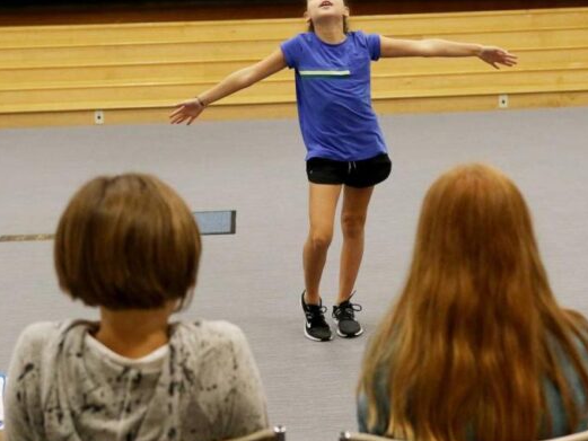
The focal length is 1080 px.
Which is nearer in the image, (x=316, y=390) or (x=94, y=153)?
(x=316, y=390)

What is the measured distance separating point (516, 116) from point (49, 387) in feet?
23.8

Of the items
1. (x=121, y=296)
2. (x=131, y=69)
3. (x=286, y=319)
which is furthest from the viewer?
(x=131, y=69)

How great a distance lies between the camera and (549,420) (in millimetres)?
1721

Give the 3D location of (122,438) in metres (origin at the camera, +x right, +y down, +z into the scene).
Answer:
(-0.26, 0.33, 1.63)

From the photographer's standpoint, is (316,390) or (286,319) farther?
(286,319)

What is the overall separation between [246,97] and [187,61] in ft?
2.25

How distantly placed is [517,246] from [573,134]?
6.21m

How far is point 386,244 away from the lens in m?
5.18

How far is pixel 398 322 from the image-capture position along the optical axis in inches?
70.4

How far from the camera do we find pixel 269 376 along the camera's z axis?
145 inches

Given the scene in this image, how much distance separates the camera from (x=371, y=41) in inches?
152

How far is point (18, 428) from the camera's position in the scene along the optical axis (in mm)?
1695

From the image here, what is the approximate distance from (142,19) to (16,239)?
5.89m

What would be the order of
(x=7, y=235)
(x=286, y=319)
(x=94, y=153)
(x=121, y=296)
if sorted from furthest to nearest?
(x=94, y=153) > (x=7, y=235) > (x=286, y=319) > (x=121, y=296)

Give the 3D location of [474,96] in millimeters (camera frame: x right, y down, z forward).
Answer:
(1492, -1026, 8851)

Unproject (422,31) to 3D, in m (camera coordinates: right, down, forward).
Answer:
(1.13, -1.67, 9.42)

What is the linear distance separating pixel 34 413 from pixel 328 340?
7.83 ft

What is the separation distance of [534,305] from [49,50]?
7.94 metres

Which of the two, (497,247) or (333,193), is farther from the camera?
(333,193)

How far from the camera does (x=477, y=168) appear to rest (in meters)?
1.76

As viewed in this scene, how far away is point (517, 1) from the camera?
12394mm

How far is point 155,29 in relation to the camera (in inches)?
365
